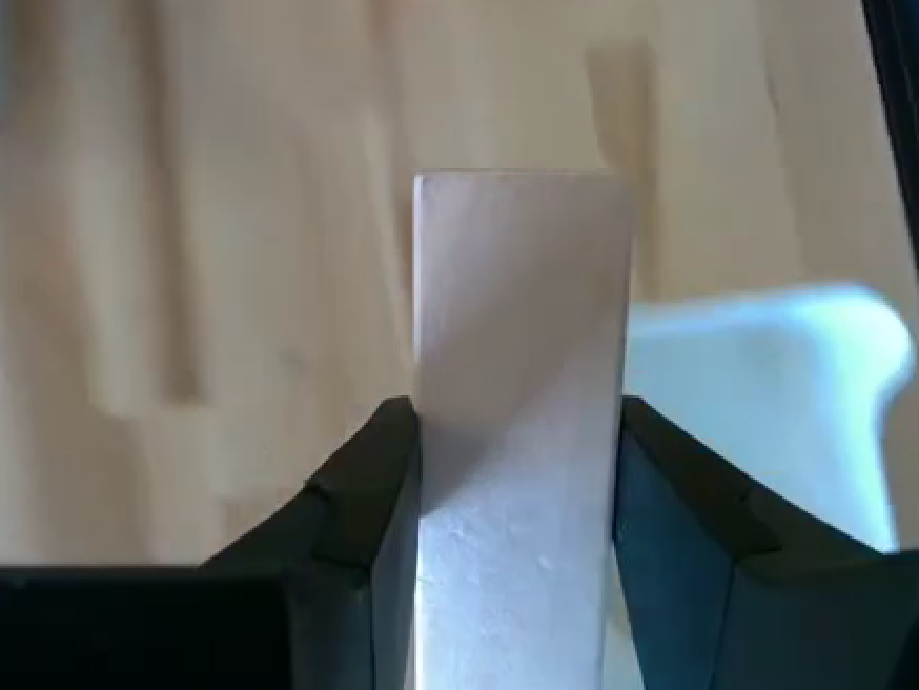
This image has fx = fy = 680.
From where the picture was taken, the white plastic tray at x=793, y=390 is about 11.6 in away.
